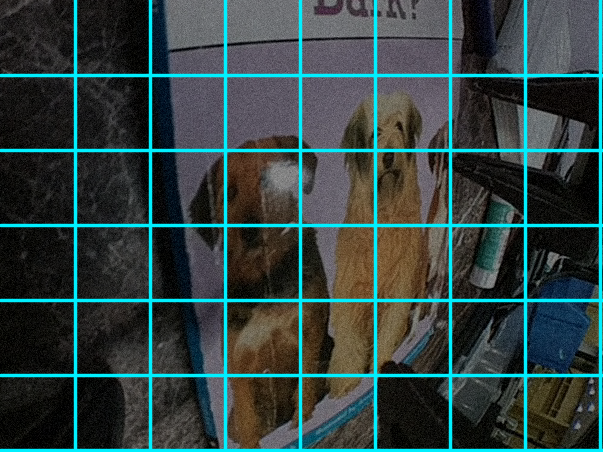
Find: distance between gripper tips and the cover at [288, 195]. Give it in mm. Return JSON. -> {"value_mm": 52}
